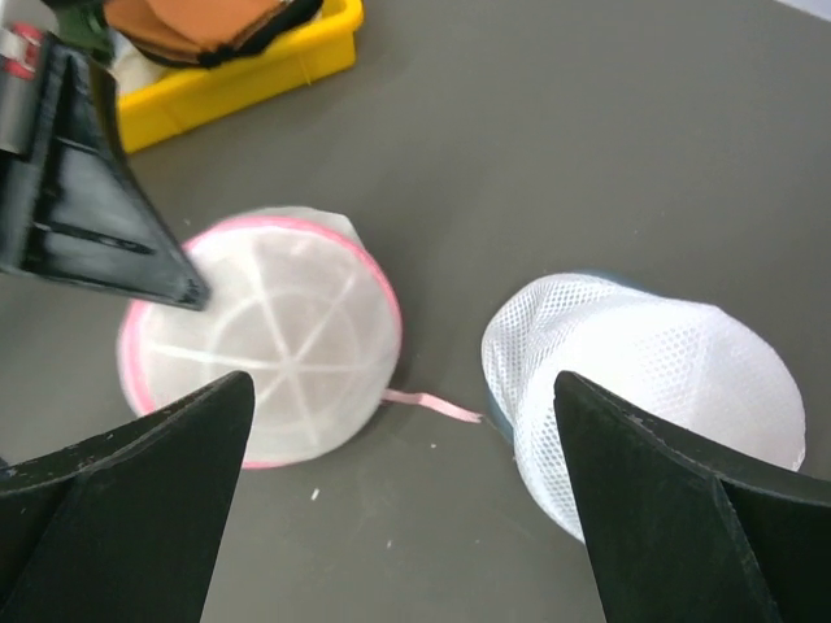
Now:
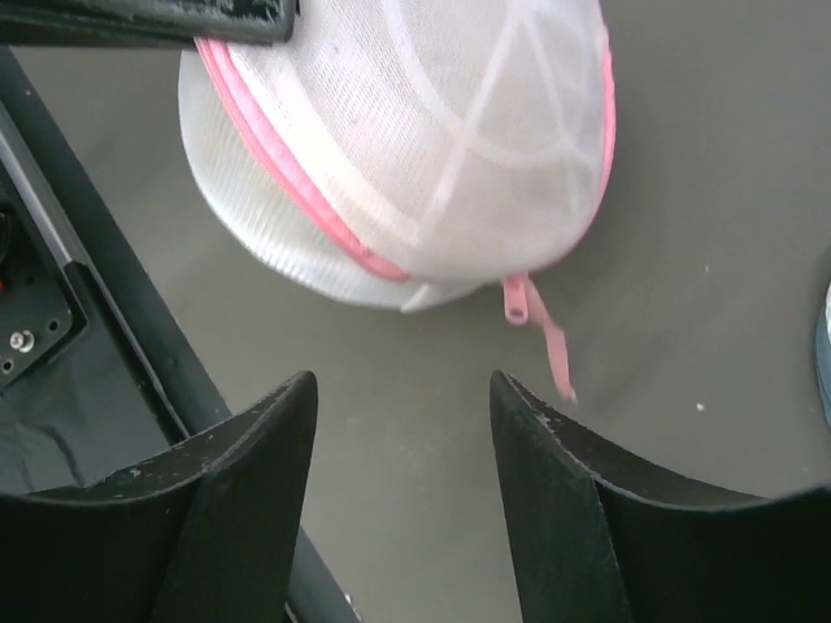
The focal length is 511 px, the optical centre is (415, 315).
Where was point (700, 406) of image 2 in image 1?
[433, 445]
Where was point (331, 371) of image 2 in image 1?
hidden
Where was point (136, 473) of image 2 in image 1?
on the gripper
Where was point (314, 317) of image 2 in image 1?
hidden
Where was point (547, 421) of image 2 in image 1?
on the gripper
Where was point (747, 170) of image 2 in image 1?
[427, 289]
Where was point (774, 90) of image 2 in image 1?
[432, 237]
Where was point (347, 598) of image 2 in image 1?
out of view
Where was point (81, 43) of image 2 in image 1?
moved
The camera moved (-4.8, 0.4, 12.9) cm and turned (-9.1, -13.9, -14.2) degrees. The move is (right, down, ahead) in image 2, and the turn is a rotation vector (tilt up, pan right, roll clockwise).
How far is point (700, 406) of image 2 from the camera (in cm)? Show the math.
Same point in image 1: (433, 445)
Lens distortion: small
Without the rotation = (433, 445) rotated by (9.1, 13.9, 14.2) degrees = (534, 380)
Shift in x = 534 - 700 = -166 px
Pixels from centre = 534 - 415 = 119 px
Depth = (focal length × move right - pixels from centre × move ahead) / shift = (511 × (-4.8) - 119 × 12.9) / (-166) = (-2452.8 - 1535.1) / (-166) = -3987.9 / (-166) = 24.0 cm
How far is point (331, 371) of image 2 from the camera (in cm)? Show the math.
Same point in image 1: hidden, so can't triangulate
Estimated depth ≈ 28.0 cm
